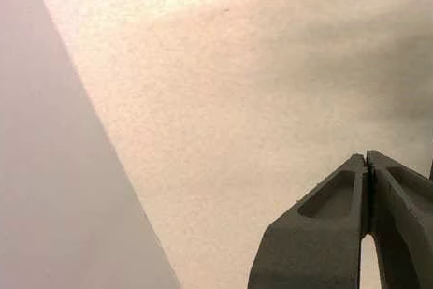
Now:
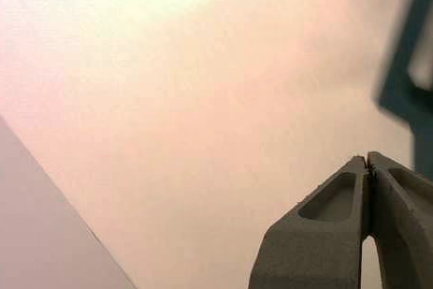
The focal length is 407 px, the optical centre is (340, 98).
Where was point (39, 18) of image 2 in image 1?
[209, 70]
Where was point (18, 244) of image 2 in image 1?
out of view
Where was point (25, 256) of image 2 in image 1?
out of view
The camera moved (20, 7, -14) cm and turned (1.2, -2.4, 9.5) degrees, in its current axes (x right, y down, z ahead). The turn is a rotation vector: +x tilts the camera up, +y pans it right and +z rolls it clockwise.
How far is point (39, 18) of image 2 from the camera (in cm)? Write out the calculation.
Match in image 1: (209, 70)
Lens distortion: small
With the camera's turn undone = (209, 70) rotated by (-1.2, 2.4, -9.5) degrees = (226, 99)
Disparity in x = 226 - 39 = 187 px
Pixels from centre = 226 - 340 = -114 px
Depth = (focal length * move right - pixels from centre * move ahead) / disparity = (407 * 20 - (-114) * (-14)) / 187 = (8140 - 1596) / 187 = 6544 / 187 = 35.0 cm
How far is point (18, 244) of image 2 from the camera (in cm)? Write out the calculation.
Match in image 1: out of view, so can't triangulate
Depth by eye: about 39.1 cm
